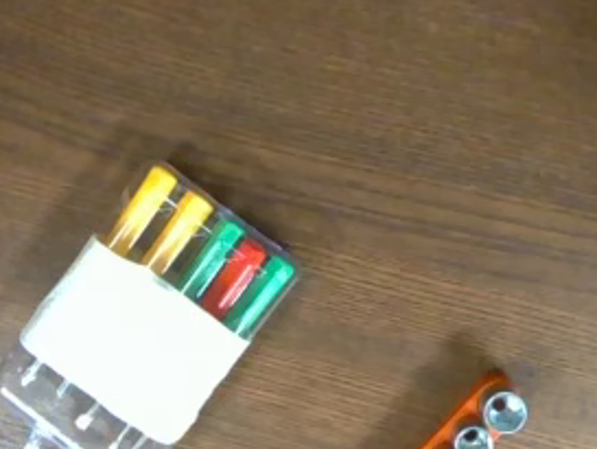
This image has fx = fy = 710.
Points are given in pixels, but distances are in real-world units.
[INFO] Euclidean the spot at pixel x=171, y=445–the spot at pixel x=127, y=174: 111 mm.
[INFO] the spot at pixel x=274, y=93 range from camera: 279 mm.
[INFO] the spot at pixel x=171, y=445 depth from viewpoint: 289 mm.
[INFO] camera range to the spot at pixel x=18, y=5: 289 mm.
